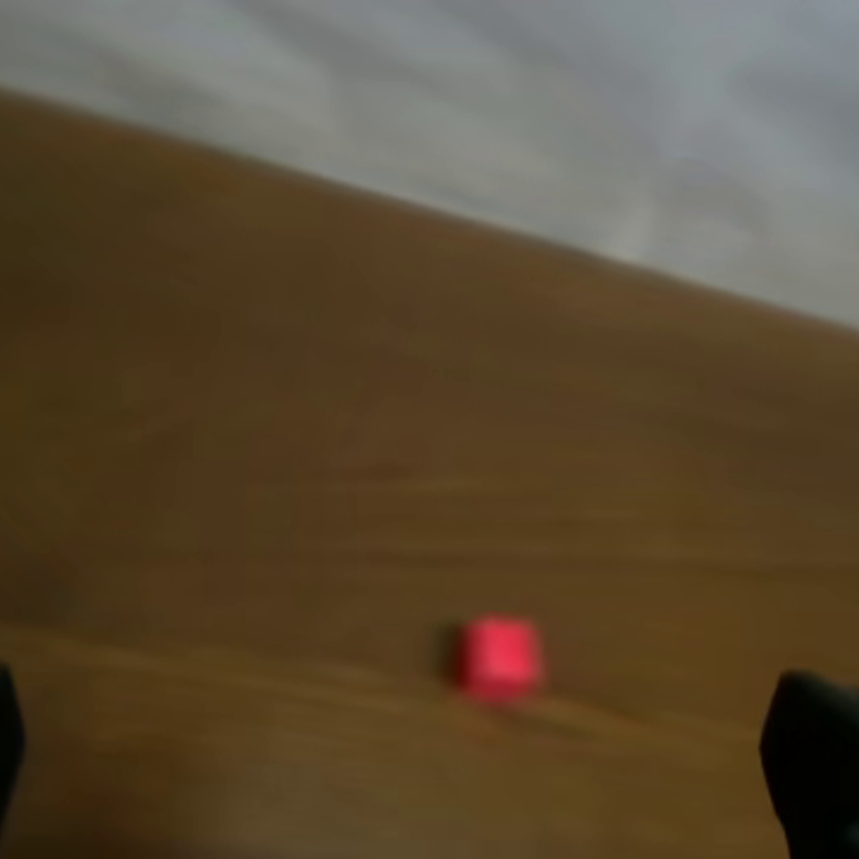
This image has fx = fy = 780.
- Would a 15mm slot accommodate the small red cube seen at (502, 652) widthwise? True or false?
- False.
